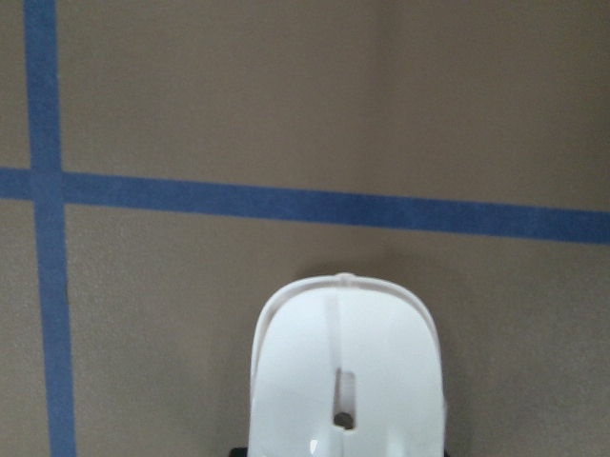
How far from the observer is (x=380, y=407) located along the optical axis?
4.98 inches

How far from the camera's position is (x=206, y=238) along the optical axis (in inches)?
5.47

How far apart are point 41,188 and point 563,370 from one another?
0.176 m

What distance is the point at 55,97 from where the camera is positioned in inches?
5.23

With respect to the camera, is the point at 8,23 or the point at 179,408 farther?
the point at 179,408

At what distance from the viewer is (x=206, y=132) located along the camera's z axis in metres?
0.132

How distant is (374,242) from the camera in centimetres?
13.6

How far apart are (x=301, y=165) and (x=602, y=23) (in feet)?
0.299

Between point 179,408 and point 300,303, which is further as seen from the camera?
point 179,408

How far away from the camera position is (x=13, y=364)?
0.497 feet

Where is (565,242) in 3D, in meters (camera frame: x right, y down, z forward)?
(0.079, 0.004, 0.133)

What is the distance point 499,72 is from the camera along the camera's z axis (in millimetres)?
124

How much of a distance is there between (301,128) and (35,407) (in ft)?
0.440

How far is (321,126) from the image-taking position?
13.0cm

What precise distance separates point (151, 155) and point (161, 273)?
0.038m

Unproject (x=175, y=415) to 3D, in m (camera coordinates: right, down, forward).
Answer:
(-0.044, 0.064, 0.152)

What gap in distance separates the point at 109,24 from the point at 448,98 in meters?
0.100

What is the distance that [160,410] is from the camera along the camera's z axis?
0.152m

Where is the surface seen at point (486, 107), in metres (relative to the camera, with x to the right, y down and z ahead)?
(0.052, -0.035, 0.126)

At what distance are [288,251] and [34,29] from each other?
10.0 centimetres
